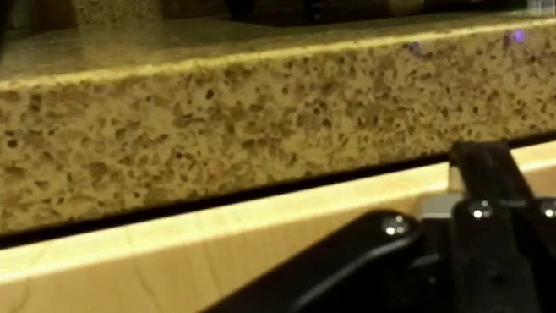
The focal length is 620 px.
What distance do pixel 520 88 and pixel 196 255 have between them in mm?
117

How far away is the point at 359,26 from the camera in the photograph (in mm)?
250

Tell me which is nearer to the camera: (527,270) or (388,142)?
(527,270)

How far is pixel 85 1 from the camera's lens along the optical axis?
74.2cm

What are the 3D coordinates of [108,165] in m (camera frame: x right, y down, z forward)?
(-0.045, 0.002, 0.175)

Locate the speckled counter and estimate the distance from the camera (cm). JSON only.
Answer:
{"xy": [334, 112], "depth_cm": 18.5}

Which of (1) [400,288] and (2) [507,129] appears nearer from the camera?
(1) [400,288]

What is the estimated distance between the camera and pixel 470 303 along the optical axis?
0.293ft

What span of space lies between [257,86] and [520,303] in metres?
0.11

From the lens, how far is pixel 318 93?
0.600 ft

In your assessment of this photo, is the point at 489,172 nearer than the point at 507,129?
Yes

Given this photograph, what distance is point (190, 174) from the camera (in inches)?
7.11

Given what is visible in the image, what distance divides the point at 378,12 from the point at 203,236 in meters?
0.21

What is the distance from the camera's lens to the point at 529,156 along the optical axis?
0.18 m

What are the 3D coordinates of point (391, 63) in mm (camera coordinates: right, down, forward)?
(35, -28, 186)

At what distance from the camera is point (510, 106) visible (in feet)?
0.65

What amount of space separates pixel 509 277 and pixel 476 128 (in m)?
0.11

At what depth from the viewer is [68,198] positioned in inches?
6.89
